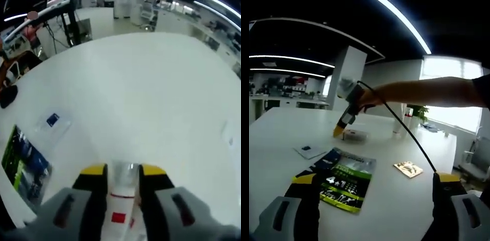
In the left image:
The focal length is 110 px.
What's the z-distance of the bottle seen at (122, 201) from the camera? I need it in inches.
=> about 4.3 in
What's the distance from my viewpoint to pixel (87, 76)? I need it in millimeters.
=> about 197 mm
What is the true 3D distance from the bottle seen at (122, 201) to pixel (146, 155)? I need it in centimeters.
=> about 7.4 cm
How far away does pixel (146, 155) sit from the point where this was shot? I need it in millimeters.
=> about 137 mm
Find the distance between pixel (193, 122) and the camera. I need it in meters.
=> about 0.157 m
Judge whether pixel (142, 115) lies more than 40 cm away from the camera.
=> no
